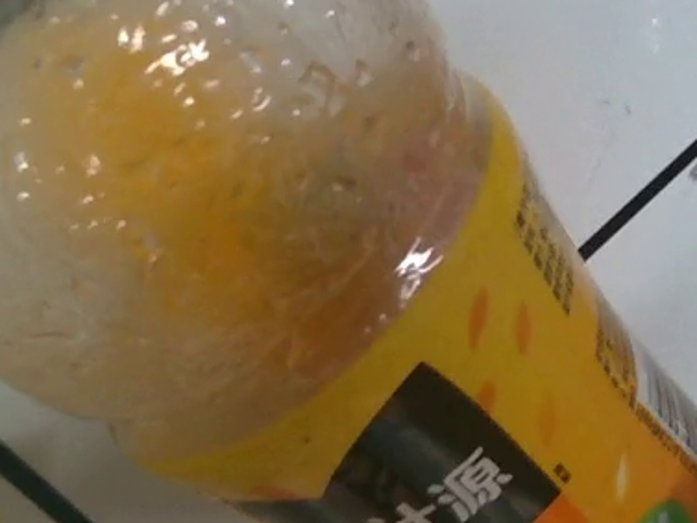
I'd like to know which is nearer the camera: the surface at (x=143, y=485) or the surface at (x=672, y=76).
the surface at (x=143, y=485)
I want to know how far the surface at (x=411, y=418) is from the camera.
7.8 cm
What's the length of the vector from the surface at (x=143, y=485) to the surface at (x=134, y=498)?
0.3 cm
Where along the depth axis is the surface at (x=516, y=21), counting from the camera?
13.9 cm
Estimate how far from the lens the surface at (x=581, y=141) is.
15.2 cm
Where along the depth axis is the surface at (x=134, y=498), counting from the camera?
12.7 cm
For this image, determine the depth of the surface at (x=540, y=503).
8.7 cm
